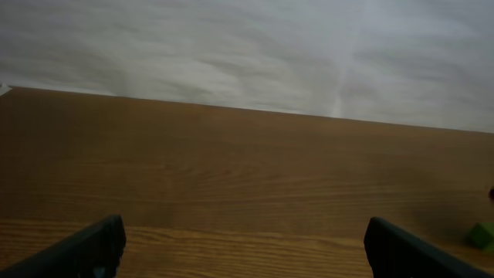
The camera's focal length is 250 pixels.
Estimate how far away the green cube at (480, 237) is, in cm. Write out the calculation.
Physical span ≈ 3.3 cm
Edge pixels: (480, 223), (480, 249)
Span in the image = 249 - 223 = 26 px
Depth = focal length × physical span / span in the image = 250 × 3.3 / 26 = 31.7 cm
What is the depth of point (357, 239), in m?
0.32
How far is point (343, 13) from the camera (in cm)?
53.0
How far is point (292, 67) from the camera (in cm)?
58.9
